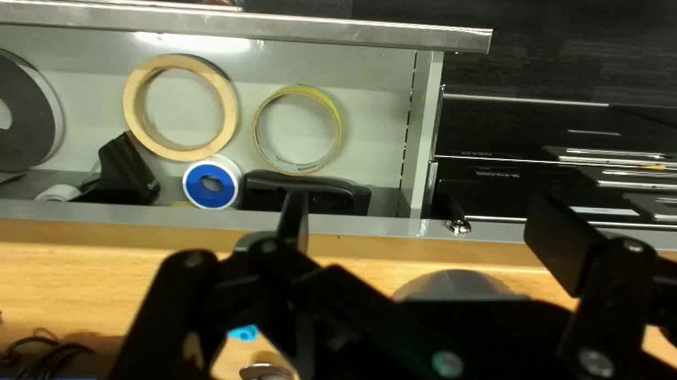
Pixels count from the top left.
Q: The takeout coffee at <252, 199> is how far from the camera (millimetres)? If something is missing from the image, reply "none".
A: none
Q: Can the camera see the drawer right now? (Y/N)
A: Y
